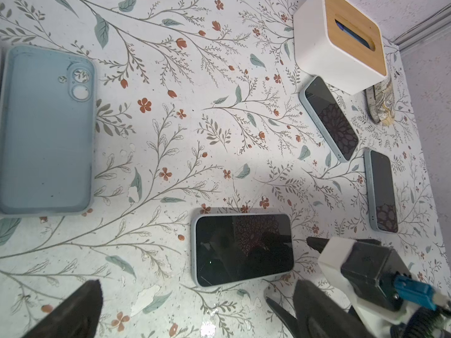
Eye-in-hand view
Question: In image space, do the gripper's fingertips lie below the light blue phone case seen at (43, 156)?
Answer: Yes.

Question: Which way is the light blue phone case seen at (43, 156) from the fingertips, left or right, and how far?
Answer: Left by 14.4 cm.

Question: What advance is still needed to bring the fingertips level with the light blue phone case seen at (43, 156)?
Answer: 11.5 cm.

